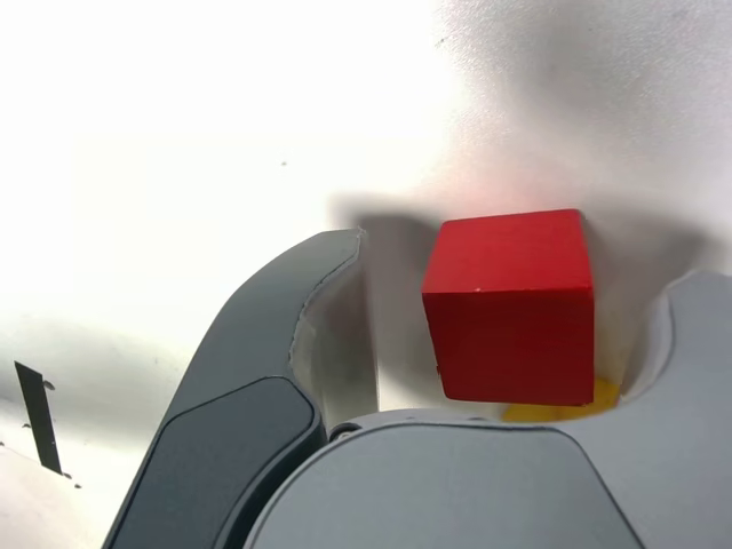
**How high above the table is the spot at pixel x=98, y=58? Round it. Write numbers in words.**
zero centimetres

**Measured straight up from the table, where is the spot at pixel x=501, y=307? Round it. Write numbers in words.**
four centimetres

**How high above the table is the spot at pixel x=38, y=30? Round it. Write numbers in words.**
zero centimetres

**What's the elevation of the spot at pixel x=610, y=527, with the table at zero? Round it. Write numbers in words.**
ten centimetres

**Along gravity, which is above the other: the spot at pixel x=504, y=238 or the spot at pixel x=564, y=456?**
the spot at pixel x=564, y=456

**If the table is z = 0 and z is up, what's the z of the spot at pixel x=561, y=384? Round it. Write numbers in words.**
four centimetres

